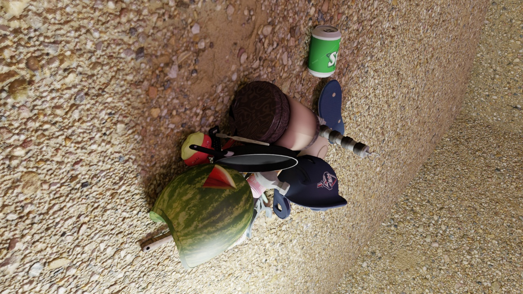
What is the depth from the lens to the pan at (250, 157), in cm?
95.0
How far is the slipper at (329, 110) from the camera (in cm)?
138.3
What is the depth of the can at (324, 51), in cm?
114.2
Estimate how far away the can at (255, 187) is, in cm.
119.3
